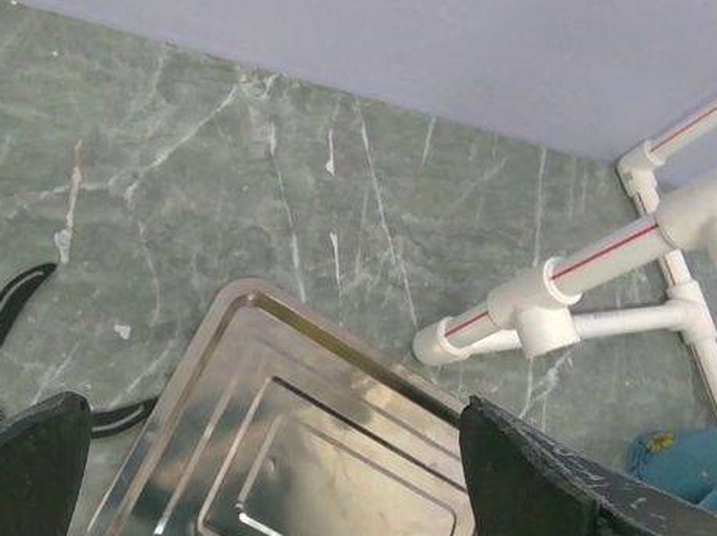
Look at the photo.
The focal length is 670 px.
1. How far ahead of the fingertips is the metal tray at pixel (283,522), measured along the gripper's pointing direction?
about 4.7 inches
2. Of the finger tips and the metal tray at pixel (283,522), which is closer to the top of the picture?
the finger tips
